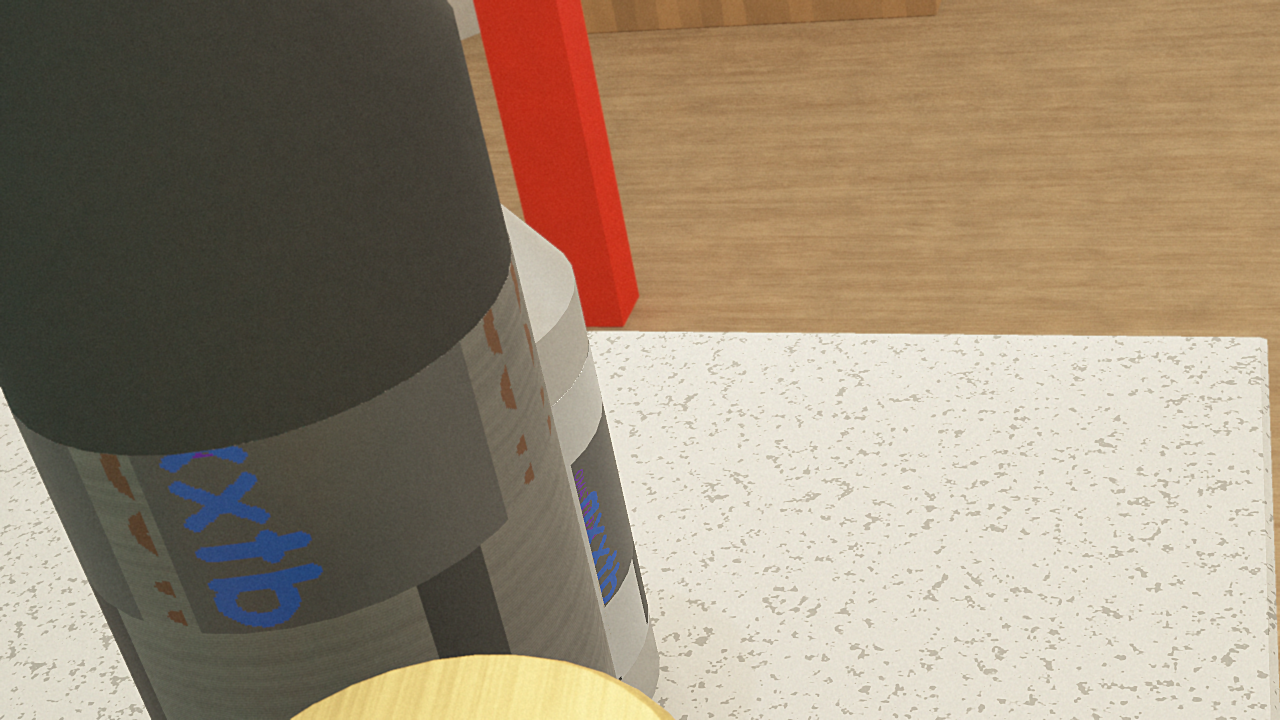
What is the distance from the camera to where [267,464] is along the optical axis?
217mm

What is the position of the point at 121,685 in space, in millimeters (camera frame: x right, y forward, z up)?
(-128, 413, -80)

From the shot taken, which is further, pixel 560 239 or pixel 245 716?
pixel 560 239

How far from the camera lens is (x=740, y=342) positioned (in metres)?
0.495

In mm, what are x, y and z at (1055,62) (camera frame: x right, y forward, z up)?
(649, 2611, 465)

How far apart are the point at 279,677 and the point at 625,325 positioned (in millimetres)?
1937

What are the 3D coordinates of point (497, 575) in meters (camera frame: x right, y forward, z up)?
(-0.021, 0.245, -0.032)

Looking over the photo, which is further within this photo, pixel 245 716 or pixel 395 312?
pixel 245 716

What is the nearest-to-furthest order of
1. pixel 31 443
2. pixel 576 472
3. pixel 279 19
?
pixel 279 19, pixel 31 443, pixel 576 472

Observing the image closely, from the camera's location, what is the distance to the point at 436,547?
23.4cm

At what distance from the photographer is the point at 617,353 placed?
1.646 ft

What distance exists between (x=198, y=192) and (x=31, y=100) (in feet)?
0.072

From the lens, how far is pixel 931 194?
232.5cm

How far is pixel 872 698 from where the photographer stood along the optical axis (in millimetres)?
366

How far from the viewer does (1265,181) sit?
2.200 meters

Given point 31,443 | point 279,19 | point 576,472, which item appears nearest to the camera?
point 279,19

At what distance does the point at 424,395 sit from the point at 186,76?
54 mm

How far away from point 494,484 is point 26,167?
0.078 meters

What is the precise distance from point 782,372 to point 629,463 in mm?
56

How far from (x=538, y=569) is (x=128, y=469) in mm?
64

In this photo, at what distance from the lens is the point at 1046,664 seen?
1.198 ft

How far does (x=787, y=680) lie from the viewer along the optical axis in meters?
0.375
